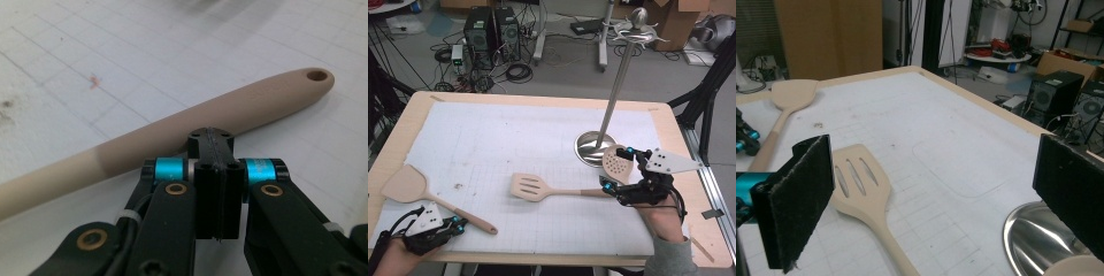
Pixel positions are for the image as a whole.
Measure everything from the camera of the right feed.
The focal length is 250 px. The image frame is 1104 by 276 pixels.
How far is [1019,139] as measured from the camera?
0.47m

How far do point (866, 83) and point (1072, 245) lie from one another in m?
0.55

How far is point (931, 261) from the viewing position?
10.15 inches

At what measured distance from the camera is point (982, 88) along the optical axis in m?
2.39

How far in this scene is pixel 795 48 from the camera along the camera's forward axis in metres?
1.70

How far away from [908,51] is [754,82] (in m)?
1.30

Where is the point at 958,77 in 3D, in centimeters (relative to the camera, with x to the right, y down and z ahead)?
(39.3, -62.2, 259.4)

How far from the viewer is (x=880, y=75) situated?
711mm

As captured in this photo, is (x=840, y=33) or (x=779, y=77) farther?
(x=779, y=77)

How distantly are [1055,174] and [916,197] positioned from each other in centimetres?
25.9

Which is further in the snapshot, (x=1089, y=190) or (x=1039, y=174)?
(x=1039, y=174)

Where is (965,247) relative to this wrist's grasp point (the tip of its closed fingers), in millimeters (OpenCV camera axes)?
(46, 113, 161)

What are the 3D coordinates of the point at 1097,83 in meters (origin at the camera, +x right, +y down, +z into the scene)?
(1.142, -0.353, 1.656)

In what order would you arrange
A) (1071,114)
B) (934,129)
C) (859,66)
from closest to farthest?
(934,129) < (1071,114) < (859,66)

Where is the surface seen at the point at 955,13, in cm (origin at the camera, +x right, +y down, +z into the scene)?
(31.3, -112.2, 225.2)

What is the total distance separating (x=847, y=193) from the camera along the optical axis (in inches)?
11.53

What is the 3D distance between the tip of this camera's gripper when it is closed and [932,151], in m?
0.31

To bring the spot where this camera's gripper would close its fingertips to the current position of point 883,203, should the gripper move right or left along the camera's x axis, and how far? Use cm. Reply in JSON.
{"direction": "left", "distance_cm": 4.7}

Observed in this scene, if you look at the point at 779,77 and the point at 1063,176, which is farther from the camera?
the point at 779,77

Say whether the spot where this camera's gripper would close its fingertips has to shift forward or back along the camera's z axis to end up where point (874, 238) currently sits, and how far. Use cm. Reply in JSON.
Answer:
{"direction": "forward", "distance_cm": 16.2}

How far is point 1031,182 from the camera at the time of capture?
0.37 metres

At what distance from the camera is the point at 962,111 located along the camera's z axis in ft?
1.78

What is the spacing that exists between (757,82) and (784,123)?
1.84 metres

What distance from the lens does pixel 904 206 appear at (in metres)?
0.32

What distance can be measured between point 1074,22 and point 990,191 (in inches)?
118.95

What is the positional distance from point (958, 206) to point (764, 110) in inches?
17.31

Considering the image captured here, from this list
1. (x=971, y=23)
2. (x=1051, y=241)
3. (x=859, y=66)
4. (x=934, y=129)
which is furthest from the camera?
(x=971, y=23)
